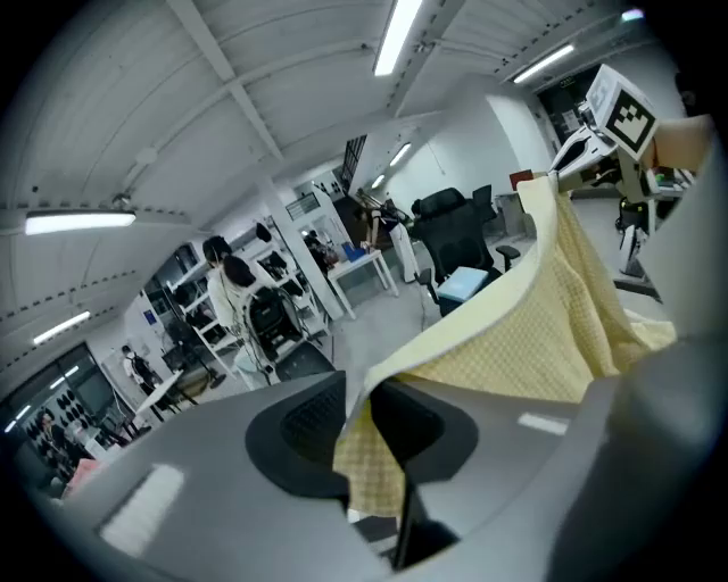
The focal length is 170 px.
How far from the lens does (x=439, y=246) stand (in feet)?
4.134

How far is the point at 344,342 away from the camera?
2066 millimetres

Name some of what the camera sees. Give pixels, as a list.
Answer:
- garment (546,331)

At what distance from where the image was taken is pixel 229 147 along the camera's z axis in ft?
4.800

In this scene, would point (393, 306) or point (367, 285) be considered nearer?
point (393, 306)

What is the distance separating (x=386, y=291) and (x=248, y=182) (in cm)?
288.2

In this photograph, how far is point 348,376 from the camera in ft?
4.913

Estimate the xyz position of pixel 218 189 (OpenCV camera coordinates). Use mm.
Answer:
(-2254, -1590, 2108)

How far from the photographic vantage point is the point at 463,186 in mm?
3156

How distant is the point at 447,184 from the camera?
3.523 meters

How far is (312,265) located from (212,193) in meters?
2.121

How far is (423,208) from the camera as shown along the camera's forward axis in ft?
3.942

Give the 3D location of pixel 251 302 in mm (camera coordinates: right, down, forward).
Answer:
(-538, 83, 792)

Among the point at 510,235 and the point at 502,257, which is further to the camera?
the point at 510,235

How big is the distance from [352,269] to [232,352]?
314.6 cm

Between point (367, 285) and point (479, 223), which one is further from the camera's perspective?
point (367, 285)

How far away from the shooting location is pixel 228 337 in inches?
97.63

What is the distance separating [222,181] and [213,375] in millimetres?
3646
